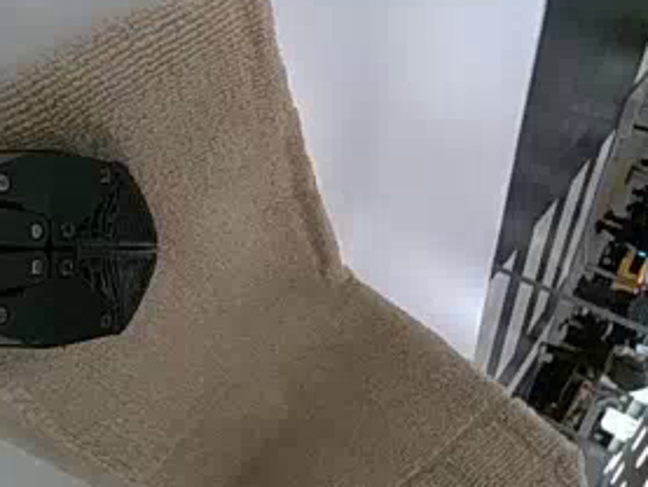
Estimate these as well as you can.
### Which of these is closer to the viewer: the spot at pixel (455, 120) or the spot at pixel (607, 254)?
the spot at pixel (455, 120)

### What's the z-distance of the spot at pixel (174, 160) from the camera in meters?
0.20 meters

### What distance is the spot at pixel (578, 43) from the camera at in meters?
3.40 meters

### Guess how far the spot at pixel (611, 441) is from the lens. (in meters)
7.44 meters

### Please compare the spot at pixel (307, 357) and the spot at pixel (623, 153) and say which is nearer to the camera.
the spot at pixel (307, 357)

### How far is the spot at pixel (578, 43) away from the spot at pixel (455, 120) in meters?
3.63 meters

